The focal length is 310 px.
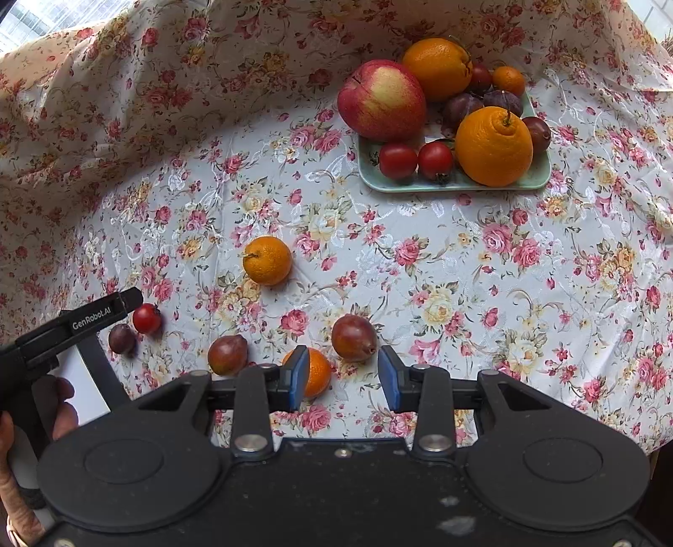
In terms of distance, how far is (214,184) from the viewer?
31.1cm

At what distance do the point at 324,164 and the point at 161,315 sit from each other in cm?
23.6

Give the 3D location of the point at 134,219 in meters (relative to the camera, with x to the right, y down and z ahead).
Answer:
(-0.269, -0.071, 0.331)

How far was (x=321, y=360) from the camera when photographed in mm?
242

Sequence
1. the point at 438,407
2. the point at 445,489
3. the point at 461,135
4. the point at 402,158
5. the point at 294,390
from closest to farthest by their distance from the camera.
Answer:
the point at 445,489 → the point at 438,407 → the point at 294,390 → the point at 461,135 → the point at 402,158

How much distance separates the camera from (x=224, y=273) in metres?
0.292

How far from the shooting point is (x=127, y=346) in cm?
28.9

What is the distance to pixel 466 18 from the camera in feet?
0.693

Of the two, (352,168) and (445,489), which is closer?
(445,489)

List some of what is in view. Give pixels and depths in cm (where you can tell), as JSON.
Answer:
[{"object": "apple", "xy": [381, 99], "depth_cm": 21.4}, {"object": "orange fruit", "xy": [318, 373]}, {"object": "plum", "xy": [122, 339], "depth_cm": 28.4}, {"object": "reddish pear", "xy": [353, 337], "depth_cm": 23.1}]

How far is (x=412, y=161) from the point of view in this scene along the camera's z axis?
0.818 feet

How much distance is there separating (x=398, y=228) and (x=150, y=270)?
277 millimetres

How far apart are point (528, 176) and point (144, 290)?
0.424 meters

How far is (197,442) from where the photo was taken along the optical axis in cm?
5.2

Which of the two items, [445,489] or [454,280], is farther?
[454,280]

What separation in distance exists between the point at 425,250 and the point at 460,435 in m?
0.163

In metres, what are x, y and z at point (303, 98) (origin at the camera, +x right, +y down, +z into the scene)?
(-0.047, -0.195, 0.305)

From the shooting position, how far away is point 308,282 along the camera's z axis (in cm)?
27.5
